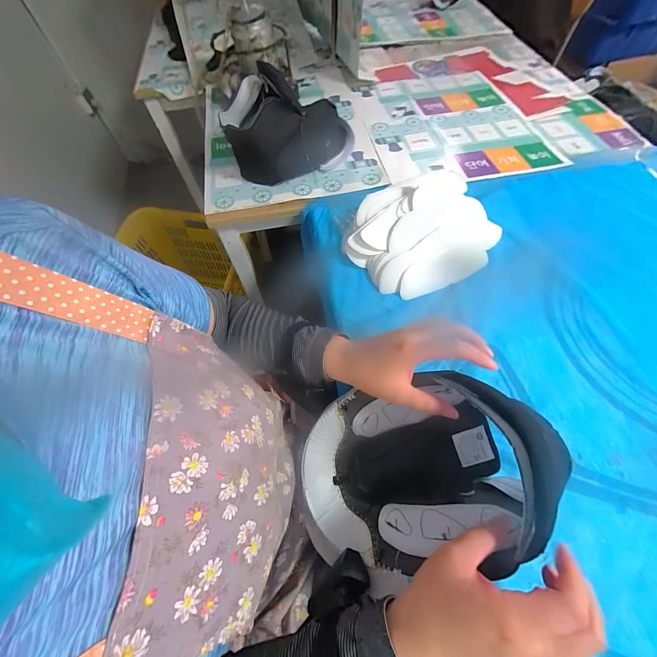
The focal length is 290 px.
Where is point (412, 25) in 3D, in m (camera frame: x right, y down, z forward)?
(0.327, -1.185, 1.129)

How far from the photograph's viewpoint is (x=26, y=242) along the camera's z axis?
0.186 m

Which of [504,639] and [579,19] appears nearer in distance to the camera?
[504,639]

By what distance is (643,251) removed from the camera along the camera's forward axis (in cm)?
51.3

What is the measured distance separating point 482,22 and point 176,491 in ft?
5.904

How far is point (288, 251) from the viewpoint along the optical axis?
152.0cm

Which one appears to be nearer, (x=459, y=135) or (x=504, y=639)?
(x=504, y=639)

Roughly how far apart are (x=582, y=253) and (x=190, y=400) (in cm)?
66.5

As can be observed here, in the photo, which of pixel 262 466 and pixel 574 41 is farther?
pixel 574 41

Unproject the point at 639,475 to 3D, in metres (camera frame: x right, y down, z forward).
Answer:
(0.383, 0.181, 0.356)

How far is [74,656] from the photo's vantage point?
147mm

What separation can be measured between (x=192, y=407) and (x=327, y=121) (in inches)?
26.35

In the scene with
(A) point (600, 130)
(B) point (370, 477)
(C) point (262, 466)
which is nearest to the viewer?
(C) point (262, 466)

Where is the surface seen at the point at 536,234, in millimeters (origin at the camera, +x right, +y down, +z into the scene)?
(400, -180, 555)

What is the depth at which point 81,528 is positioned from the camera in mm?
162

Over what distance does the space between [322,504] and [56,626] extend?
0.257m

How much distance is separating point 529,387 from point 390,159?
57.0 cm

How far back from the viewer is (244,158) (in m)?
0.593

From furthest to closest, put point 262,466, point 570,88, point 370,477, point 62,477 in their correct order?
point 570,88, point 370,477, point 262,466, point 62,477

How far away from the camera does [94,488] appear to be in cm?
17.4

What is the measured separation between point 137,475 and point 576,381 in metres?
0.532

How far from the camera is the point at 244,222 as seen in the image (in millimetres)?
594

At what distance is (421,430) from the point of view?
0.350 m
